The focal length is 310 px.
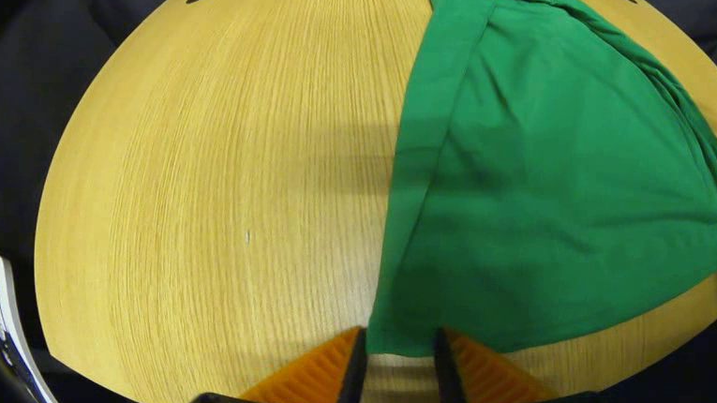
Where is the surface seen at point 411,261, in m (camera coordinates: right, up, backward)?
(0.026, -0.035, -0.146)

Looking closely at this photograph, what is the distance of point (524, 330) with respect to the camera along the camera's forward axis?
0.12m

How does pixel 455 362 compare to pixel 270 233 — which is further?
pixel 270 233

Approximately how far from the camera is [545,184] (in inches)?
5.79

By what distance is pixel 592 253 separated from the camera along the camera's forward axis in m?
0.13

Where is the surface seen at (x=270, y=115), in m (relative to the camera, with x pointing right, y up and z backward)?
(-0.059, 0.063, -0.183)

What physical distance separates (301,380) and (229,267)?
87 mm

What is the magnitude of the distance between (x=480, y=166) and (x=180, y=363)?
8.90 inches

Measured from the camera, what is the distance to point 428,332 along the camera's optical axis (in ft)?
0.43

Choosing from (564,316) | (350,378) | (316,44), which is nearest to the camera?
(350,378)

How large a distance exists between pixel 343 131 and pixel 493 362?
6.11 inches

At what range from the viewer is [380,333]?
13.4 cm

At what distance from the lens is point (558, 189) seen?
0.477 feet

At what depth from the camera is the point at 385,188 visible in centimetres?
16.0

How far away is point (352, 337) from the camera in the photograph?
0.398 feet

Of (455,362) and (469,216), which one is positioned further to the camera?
(469,216)

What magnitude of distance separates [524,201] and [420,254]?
2.62 inches

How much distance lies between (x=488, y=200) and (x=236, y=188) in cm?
14.3

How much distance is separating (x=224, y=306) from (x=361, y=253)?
0.277 feet

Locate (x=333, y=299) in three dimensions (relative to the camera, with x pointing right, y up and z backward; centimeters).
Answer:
(-1.4, -5.5, -14.1)

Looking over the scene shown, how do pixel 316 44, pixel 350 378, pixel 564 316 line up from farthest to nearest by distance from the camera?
pixel 316 44 → pixel 564 316 → pixel 350 378

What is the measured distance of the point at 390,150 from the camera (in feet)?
0.55
